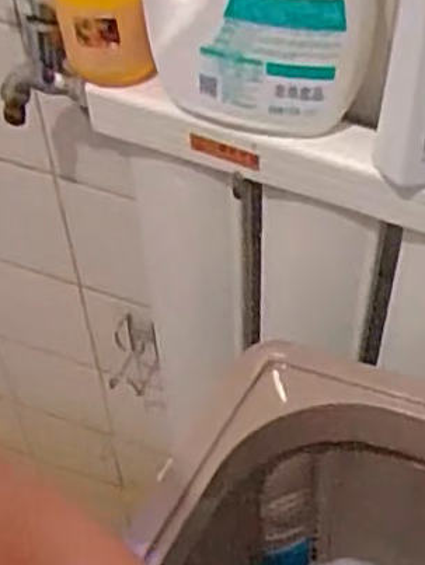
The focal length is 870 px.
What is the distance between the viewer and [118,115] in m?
0.72

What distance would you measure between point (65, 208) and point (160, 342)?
0.19m

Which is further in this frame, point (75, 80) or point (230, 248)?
point (230, 248)

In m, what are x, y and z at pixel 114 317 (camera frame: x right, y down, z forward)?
(-0.115, 0.044, 1.057)

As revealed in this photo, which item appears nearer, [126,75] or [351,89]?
[351,89]

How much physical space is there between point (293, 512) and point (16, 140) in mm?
467

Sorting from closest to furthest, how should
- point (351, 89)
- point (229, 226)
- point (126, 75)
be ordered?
point (351, 89)
point (126, 75)
point (229, 226)

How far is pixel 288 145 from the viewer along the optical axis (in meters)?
0.66

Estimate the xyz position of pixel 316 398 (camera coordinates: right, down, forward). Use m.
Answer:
(0.077, 0.086, 0.638)

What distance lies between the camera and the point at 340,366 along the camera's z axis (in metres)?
0.65

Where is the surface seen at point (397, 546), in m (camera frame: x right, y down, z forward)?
(0.180, 0.257, 0.817)

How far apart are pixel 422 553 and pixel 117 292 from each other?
455mm

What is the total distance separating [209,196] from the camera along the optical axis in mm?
809

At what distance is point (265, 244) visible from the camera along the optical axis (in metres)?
0.78

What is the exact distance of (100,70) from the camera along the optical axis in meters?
0.70

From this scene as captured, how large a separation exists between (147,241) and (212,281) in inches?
3.18

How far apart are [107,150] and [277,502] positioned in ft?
1.21

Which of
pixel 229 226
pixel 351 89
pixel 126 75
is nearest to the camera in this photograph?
pixel 351 89

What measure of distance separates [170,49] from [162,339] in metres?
0.46

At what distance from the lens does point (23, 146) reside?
36.20 inches

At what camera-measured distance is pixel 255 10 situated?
1.952 ft

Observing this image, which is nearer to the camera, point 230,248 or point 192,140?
point 192,140

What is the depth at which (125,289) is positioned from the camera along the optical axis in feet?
3.33
